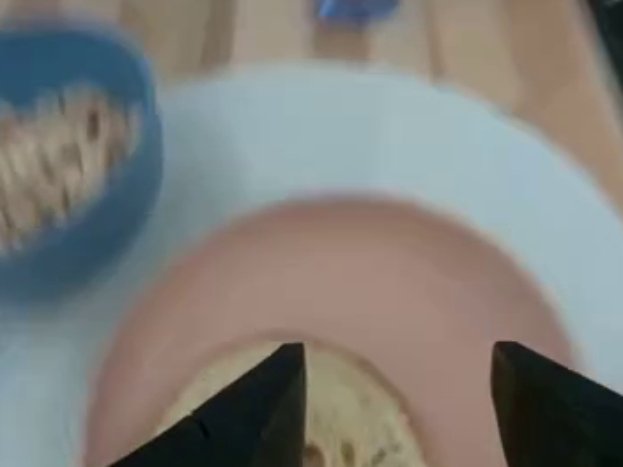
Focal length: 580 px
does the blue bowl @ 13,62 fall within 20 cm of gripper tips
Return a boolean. False
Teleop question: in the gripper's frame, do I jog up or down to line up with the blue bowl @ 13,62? Up
